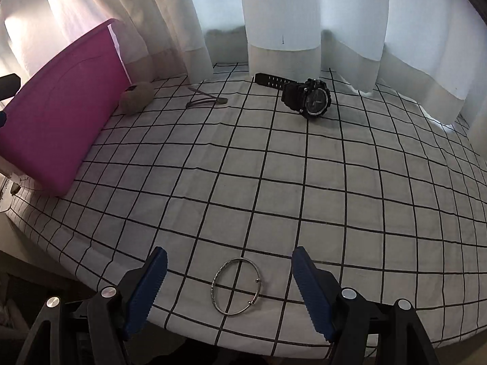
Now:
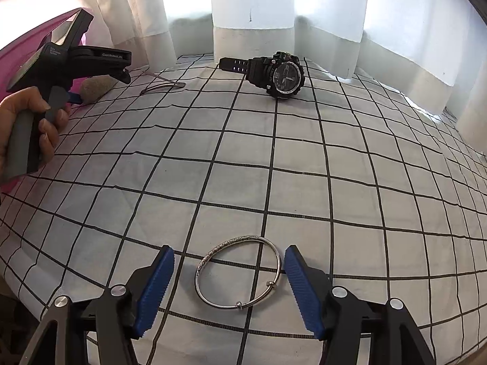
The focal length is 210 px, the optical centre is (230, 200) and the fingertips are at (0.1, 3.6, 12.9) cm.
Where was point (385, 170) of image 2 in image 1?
[391, 185]
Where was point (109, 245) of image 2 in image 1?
[184, 244]
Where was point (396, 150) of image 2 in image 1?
[404, 166]
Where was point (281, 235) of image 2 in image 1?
[309, 237]
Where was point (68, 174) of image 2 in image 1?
[132, 183]
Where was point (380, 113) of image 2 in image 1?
[394, 128]
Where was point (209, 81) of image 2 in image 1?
[248, 98]
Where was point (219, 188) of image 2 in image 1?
[266, 200]
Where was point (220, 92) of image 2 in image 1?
[259, 111]
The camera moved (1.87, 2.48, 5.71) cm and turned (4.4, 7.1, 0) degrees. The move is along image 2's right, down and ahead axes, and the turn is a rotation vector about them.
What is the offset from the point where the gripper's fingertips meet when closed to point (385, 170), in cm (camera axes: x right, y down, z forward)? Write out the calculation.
Match in image 1: (391, 185)
Lens distortion: too large to triangulate
Estimated depth ~ 15.0 cm
Right of the camera ~ 14.1 cm
Down from the camera ~ -2.8 cm
Offset = (right, down, depth) - fingertips = (14.1, -2.8, 15.0) - (0.1, 3.6, 12.9) = (14.0, -6.4, 2.1) cm
Between the fingers? no
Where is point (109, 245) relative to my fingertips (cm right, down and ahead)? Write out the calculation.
Match in image 1: (184, 244)
Lens distortion: too large to triangulate
Estimated depth ~ 12.7 cm
Right of the camera ~ -8.5 cm
Down from the camera ~ 3.1 cm
Offset = (right, down, depth) - fingertips = (-8.5, 3.1, 12.7) - (0.1, 3.6, 12.9) = (-8.6, -0.5, -0.2) cm
Between the fingers? no
